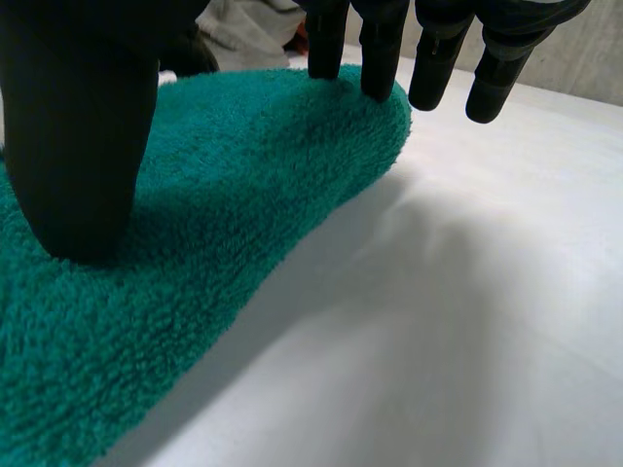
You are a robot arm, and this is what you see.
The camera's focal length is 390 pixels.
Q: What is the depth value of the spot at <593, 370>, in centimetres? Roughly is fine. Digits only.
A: 13
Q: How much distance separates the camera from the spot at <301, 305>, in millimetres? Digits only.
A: 155
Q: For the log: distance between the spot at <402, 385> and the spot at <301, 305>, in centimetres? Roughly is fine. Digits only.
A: 5
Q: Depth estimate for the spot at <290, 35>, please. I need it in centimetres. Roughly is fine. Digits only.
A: 54
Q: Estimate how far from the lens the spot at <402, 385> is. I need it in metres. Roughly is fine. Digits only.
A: 0.12
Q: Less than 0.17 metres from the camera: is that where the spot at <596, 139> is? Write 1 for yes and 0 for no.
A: 0
